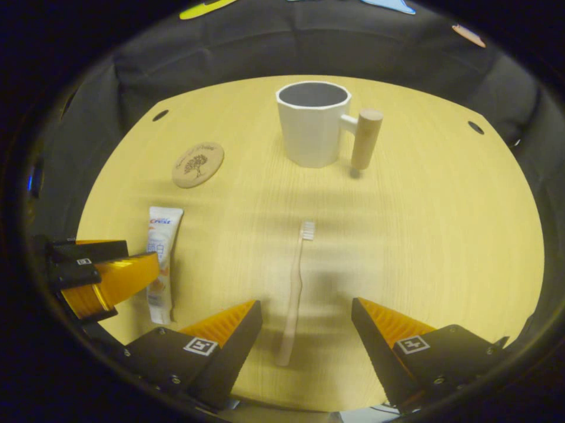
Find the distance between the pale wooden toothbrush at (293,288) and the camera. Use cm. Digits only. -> 17.9
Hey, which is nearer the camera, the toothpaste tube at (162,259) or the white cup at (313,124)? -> white cup
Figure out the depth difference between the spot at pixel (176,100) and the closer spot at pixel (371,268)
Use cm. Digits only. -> 26.7
